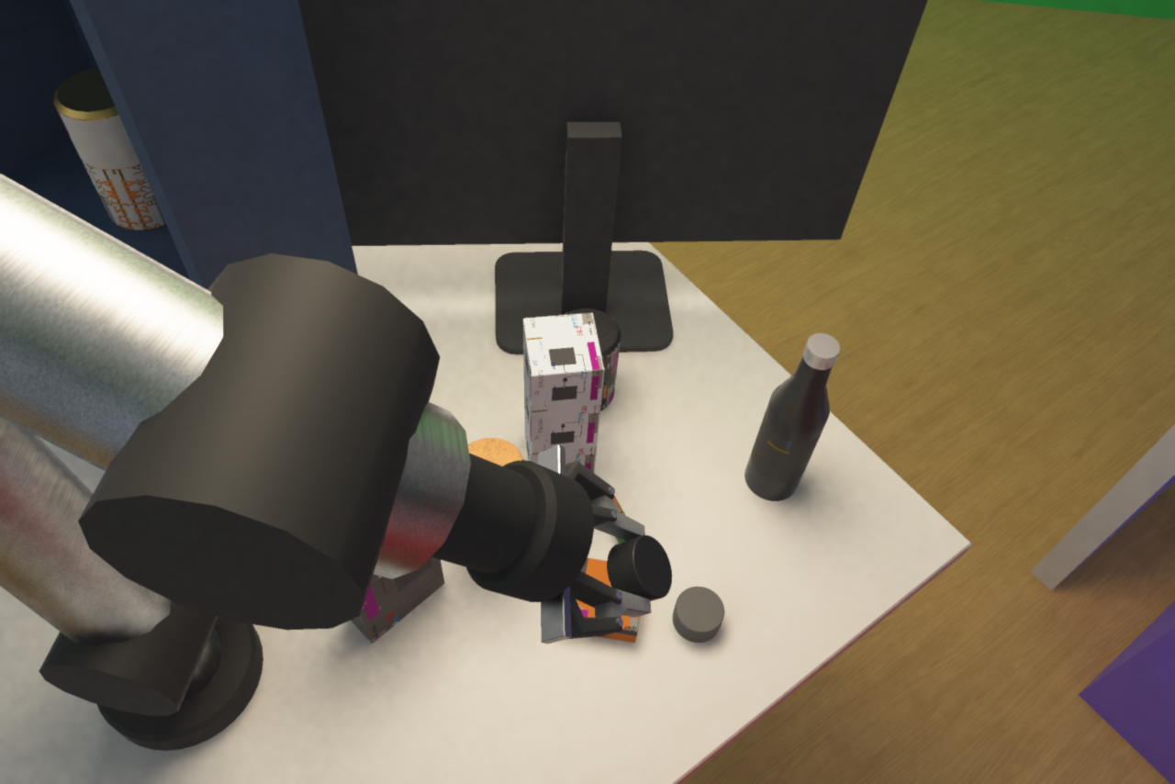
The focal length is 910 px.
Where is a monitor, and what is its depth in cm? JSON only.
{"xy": [601, 132], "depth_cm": 92.8}
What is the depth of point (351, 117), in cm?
91.5
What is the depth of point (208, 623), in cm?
76.3
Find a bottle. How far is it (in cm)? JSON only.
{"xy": [792, 423], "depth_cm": 89.0}
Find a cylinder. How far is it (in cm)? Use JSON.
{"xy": [640, 567], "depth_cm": 53.0}
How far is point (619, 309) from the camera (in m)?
1.147
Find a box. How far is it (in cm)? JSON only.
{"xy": [563, 386], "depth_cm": 85.9}
